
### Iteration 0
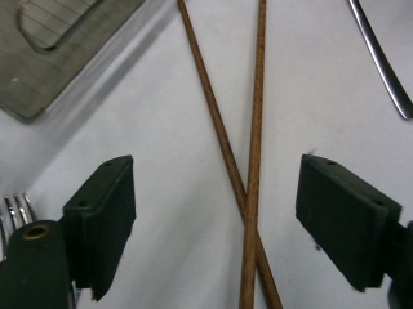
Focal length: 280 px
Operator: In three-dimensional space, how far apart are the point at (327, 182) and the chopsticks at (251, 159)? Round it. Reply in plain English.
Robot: ~8 centimeters

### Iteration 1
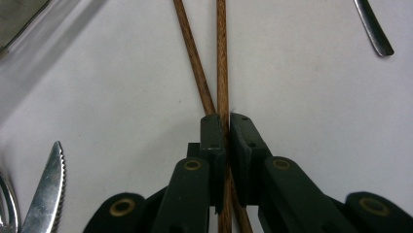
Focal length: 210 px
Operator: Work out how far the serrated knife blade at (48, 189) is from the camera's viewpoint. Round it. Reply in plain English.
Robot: It's 11 centimeters away.
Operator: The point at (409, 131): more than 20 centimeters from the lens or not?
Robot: No

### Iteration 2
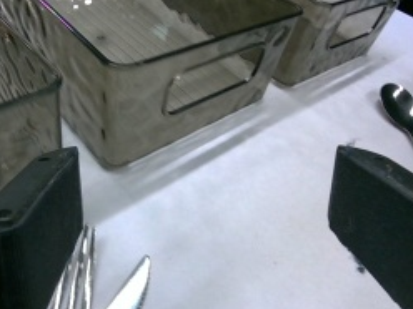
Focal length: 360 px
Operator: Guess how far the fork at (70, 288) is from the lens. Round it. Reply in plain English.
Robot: It's 16 centimeters away.
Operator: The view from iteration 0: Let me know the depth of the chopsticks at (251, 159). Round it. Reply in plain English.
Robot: Roughly 16 centimeters.
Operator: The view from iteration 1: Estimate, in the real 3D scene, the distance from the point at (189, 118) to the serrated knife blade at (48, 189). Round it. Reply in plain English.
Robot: Around 8 centimeters.
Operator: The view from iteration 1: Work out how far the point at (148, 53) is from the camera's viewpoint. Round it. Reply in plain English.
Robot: About 13 centimeters.
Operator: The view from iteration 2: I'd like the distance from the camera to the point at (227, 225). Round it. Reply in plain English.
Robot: It's about 21 centimeters away.
